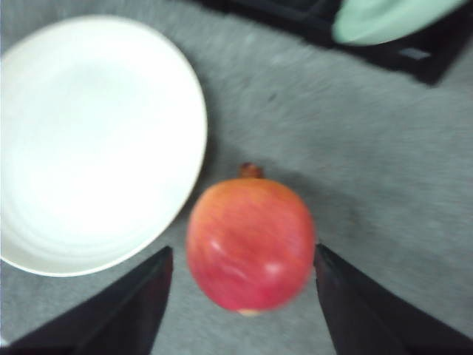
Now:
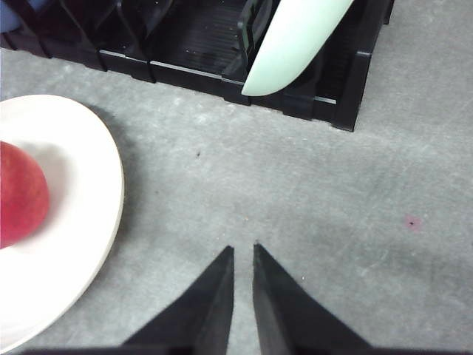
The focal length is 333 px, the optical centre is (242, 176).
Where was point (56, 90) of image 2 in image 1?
[119, 12]
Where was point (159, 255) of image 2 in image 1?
hidden
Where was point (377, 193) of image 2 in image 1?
[451, 152]
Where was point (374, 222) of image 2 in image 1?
[445, 179]
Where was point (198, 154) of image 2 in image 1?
[272, 97]
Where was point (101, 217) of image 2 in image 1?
[181, 153]
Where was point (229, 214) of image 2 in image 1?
[303, 159]
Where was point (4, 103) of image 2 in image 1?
[71, 24]
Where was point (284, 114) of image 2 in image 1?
[366, 61]
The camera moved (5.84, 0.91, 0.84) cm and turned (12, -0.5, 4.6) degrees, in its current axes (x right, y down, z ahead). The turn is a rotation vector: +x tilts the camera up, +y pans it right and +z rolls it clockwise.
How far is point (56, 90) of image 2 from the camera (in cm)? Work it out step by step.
In image 1: (119, 12)
Lens distortion: small
Without the rotation = (119, 12) rotated by (-12, 0.5, -4.6) degrees = (122, 101)
Shift in x = 122 − 56 = 66 px
Pixels from centre = 122 − 242 = -120 px
Depth = (focal length × move right − pixels from centre × move ahead) / shift = (333 × 5.84 − (-120) × 0.84) / 66 = (1944.72 − (-100.8)) / 66 = 2045.52 / 66 = 31.0 cm
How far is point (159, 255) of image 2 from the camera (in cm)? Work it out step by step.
In image 1: hidden, so can't triangulate
Depth ≈ 23.7 cm
